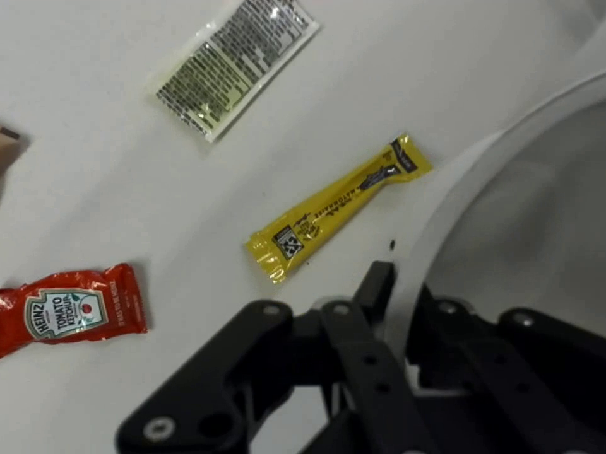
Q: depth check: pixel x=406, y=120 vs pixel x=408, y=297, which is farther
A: Pixel x=406, y=120.
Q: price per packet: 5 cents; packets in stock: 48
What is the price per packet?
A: 5 cents
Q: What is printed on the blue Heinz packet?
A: The Heinz packet is red, not blue; it reads "Tomato Ketchup".
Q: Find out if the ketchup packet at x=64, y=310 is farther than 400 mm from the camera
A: No.
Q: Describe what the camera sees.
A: Several small condiment-style packets lie on a white surface, including a red Heinz ketchup packet, a narrow yellow one and a clear or silvery one with dark print. A black gripper reaches in from the bottom and is at the rim of a large white round container on the right.
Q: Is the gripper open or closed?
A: Closed on the container's rim, it seems
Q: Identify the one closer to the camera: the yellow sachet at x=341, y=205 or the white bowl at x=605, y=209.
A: The white bowl.
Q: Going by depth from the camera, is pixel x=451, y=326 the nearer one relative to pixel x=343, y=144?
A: Yes.
